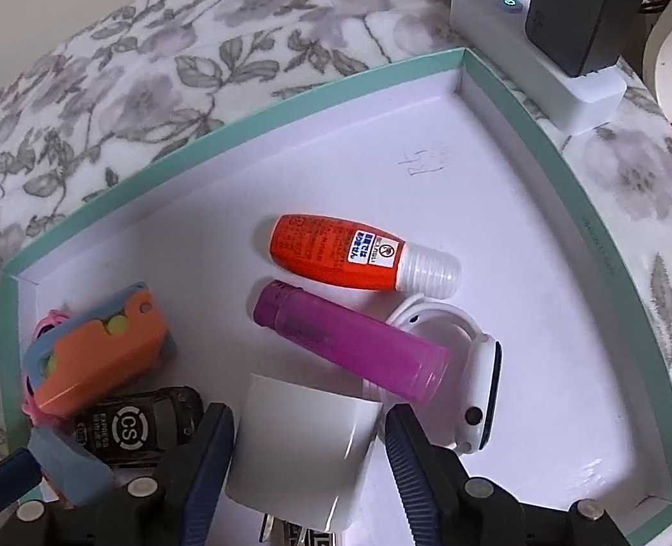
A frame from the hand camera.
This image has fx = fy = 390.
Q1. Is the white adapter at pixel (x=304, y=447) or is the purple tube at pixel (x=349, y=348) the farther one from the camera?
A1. The purple tube

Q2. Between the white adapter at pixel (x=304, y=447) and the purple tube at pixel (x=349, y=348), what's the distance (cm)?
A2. 3.8 centimeters

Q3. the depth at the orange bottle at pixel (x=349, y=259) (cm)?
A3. 14.9 centimeters

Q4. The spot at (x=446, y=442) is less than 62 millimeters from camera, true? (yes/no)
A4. No

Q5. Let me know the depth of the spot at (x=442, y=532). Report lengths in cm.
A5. 6.4 centimeters

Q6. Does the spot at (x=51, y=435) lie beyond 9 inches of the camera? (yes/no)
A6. No

